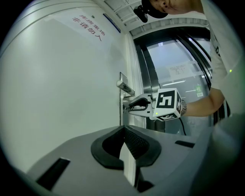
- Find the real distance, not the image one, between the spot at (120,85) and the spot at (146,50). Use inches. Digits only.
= 44.5
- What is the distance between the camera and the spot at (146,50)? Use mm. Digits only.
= 833
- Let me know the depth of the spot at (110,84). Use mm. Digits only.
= 227
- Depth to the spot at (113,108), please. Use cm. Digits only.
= 22.1
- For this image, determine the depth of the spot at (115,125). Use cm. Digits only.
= 21.4
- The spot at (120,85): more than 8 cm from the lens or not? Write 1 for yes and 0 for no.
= 1
